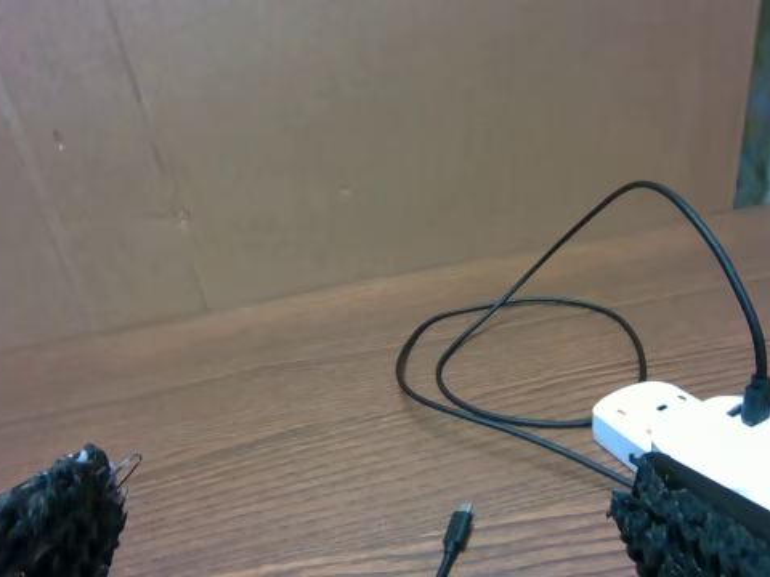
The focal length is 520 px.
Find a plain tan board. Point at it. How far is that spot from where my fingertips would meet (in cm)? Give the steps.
Where the fingertips would meet: at (381, 477), depth ≈ 9.5 cm
Plain tan board: at (398, 135), depth ≈ 58.1 cm
Ahead = object depth − fingertip depth = 58.1 − 9.5 = 48.6 cm
Right of the fingertips ≈ 1.9 cm
Down from the fingertips ≈ -20.4 cm
Straight-line distance = √(ahead² + right² + down²) = √(48.6² + 1.9² + (-20.4)²) = 52.7 cm
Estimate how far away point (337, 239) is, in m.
0.622
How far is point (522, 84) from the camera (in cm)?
57.0
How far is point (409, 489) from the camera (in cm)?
33.1
